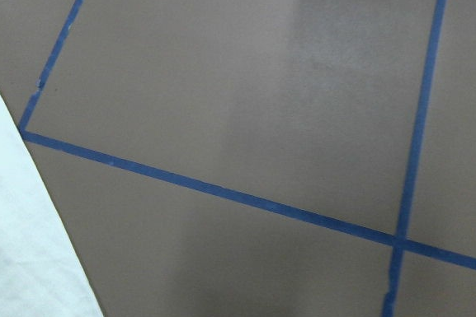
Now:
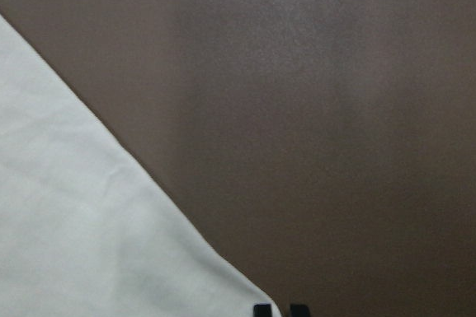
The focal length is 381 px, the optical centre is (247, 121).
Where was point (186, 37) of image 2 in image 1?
[133, 233]
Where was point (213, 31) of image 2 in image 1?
[147, 233]
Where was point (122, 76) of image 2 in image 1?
[98, 246]
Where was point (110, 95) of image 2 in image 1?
[90, 254]
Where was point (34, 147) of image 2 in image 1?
[48, 272]
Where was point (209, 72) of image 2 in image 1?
[139, 255]
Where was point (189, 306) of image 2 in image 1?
out of view
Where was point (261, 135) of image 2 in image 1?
[154, 295]
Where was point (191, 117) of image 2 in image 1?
[124, 276]
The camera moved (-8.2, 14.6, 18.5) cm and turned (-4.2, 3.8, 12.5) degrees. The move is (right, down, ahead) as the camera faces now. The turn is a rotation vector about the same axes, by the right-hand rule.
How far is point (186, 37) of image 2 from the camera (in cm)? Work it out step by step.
Match in image 1: (133, 233)
Lens distortion: small
Without the rotation = (133, 233) rotated by (4.2, -3.8, -12.5) degrees = (132, 230)
Disparity in y = 230 - 37 = 193 px
Pixels from centre = 230 - 121 = 109 px
Depth = (focal length * move down - pixels from centre * move ahead) / disparity = (381 * 14.6 - 109 * 18.5) / 193 = (5562.6 - 2016.5) / 193 = 3546.1 / 193 = 18.4 cm
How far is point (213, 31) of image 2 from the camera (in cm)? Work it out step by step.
Match in image 1: (147, 233)
Lens distortion: small
Without the rotation = (147, 233) rotated by (4.2, -3.8, -12.5) degrees = (146, 227)
Disparity in y = 227 - 31 = 196 px
Pixels from centre = 227 - 121 = 106 px
Depth = (focal length * move down - pixels from centre * move ahead) / disparity = (381 * 14.6 - 106 * 18.5) / 196 = (5562.6 - 1961) / 196 = 3601.6 / 196 = 18.4 cm
